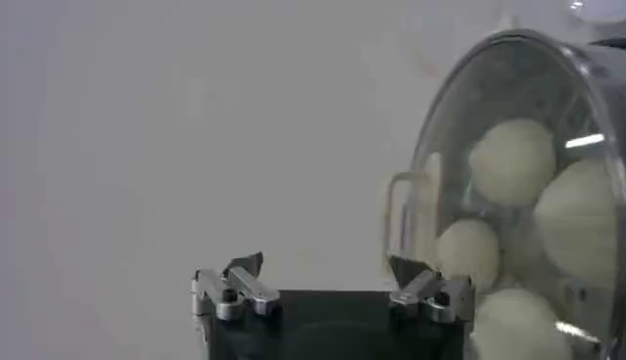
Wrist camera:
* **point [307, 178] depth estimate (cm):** 59
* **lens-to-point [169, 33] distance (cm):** 59
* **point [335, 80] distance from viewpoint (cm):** 60
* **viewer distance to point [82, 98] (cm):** 57
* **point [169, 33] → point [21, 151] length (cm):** 33
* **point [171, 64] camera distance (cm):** 59
